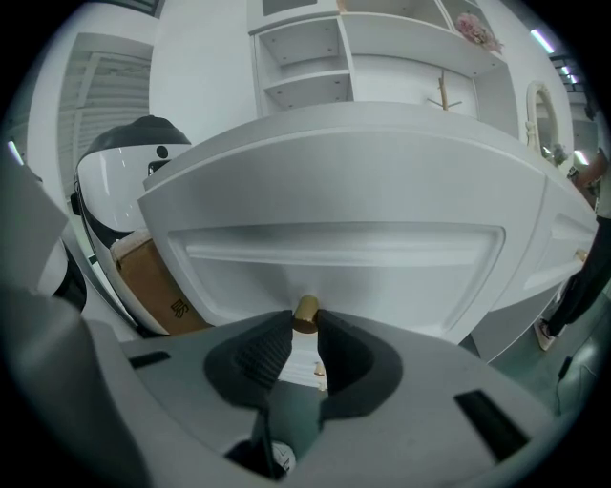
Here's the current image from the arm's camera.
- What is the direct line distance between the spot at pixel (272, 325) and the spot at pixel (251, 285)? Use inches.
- roughly 2.0 in
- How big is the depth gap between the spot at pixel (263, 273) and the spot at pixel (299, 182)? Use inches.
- It's 1.4 in deeper.
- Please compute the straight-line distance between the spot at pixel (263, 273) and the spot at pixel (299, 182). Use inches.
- Straight line: 3.0 in.
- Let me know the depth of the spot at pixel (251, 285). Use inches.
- The depth is 4.9 in.
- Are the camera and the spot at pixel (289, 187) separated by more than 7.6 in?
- No.
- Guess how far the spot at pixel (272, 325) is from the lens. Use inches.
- Around 3.3 in.
